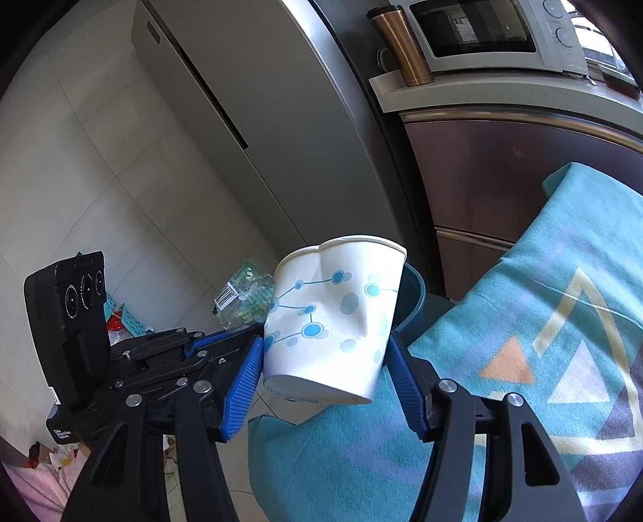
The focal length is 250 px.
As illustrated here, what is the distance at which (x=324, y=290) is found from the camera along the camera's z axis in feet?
0.40

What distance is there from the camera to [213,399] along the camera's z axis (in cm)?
7.2

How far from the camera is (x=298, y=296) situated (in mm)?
127

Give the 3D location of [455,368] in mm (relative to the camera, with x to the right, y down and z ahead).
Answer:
(77, 52, 122)

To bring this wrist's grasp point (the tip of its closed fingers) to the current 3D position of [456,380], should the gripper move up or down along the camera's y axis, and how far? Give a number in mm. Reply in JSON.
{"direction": "down", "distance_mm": 21}

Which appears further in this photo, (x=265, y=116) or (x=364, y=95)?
(x=265, y=116)

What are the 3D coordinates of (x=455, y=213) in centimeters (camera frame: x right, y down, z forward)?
(32.6, -16.0, 53.4)

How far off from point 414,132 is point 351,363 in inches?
20.53

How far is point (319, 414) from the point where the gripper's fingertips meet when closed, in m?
0.06

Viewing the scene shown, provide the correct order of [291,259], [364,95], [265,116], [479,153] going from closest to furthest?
[291,259], [479,153], [364,95], [265,116]

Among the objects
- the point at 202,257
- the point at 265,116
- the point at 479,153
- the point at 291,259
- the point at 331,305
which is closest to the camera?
the point at 331,305

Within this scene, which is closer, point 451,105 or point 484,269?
point 451,105

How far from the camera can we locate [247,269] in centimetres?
18.5

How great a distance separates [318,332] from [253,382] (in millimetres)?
37

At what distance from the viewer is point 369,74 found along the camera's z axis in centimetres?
40.0

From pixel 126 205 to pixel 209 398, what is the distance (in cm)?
127.4

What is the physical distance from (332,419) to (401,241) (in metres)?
0.56

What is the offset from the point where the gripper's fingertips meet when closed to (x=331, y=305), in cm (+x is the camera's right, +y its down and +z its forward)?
(0.3, -2.4, -1.6)

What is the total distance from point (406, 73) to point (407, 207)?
1.121 ft

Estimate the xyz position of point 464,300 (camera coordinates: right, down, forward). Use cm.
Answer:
(9.7, 1.6, 14.9)

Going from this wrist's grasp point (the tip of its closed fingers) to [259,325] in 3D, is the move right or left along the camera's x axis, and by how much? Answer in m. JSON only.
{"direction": "left", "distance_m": 0.045}

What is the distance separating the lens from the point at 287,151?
63.3 cm

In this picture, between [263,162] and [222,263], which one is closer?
[263,162]

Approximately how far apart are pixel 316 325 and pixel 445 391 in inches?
2.39

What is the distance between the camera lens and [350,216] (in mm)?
692

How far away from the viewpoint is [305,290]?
0.415ft

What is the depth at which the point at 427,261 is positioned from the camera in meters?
0.72
